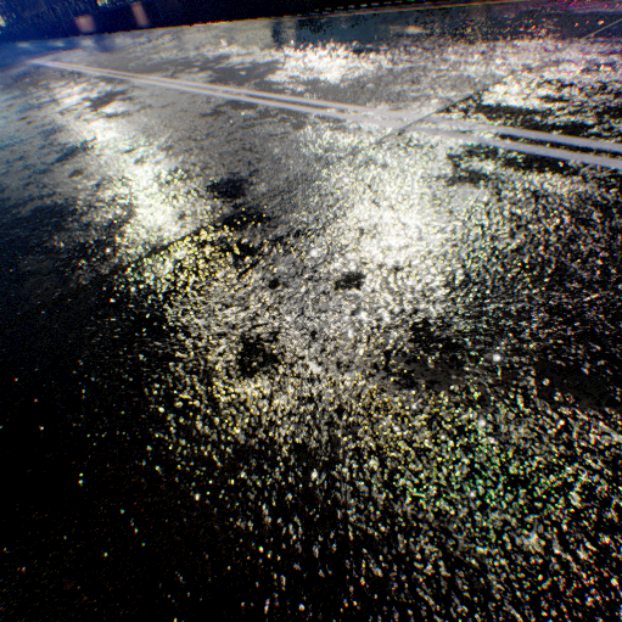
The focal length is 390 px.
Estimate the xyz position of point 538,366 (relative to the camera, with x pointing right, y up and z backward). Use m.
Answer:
(0.91, -0.23, -1.56)

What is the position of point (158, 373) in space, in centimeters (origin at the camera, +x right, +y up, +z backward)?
(-75, -31, -193)

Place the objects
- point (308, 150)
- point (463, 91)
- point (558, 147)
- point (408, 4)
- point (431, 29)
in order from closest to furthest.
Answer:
point (558, 147)
point (308, 150)
point (463, 91)
point (431, 29)
point (408, 4)

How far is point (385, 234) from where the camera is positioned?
2.48 m

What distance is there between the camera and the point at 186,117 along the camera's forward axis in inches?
228

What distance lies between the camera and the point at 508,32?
6064 millimetres

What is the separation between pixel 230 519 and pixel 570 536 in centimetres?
105

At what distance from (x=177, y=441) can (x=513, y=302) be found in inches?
64.4

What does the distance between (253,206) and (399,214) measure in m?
1.19

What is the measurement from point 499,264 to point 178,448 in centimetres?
180

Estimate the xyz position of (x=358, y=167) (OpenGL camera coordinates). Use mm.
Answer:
(404, 1216, -3333)

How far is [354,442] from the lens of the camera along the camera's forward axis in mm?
1457

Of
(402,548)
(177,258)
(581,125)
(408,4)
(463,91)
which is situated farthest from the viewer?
(408,4)

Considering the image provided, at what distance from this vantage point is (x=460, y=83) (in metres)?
4.57

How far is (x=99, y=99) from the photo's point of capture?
27.9 feet

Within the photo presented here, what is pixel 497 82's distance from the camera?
14.9 feet

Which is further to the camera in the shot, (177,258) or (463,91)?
(463,91)

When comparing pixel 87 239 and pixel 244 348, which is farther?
pixel 87 239

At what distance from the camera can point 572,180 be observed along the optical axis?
8.36 ft

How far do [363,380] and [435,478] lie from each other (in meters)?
0.49

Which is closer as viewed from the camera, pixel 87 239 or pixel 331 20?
pixel 87 239

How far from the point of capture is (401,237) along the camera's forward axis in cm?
242

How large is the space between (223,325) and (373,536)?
4.21ft
